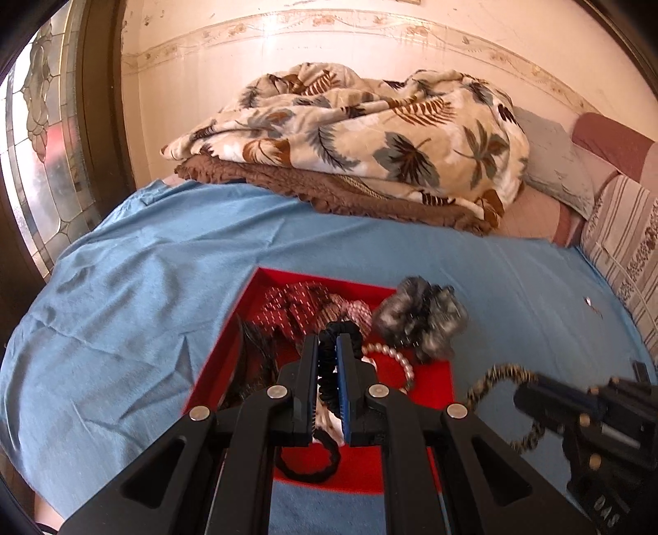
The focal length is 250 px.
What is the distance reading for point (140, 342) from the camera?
9.55 inches

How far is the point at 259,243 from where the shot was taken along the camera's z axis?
416mm

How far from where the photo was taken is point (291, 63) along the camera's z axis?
59.5cm

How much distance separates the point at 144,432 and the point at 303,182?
53.2cm

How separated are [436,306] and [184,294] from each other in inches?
12.64

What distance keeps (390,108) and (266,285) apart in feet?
1.62

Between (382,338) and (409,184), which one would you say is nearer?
(382,338)

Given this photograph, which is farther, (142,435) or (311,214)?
(311,214)

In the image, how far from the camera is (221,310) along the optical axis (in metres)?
0.30

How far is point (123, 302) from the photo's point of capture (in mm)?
282

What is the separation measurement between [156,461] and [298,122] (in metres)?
0.59

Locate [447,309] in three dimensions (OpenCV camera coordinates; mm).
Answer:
(126, 34, 243)

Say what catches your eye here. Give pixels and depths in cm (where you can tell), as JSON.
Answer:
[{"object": "scrunchie", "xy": [490, 381], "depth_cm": 11.0}, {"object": "black beaded bracelet", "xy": [341, 328]}]

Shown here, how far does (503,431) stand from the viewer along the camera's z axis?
18.9cm

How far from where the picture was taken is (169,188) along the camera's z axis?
20.74 inches

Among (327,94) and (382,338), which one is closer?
(382,338)

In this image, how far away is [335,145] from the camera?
17.87 inches

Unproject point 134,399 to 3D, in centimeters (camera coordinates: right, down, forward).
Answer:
(-20.2, 12.9, 18.5)
